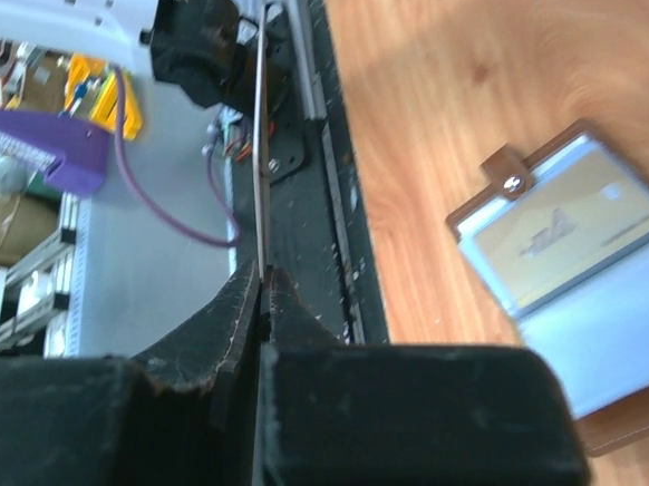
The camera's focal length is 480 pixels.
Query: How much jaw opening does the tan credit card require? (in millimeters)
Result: around 56mm
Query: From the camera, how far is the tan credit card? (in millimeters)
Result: around 260mm
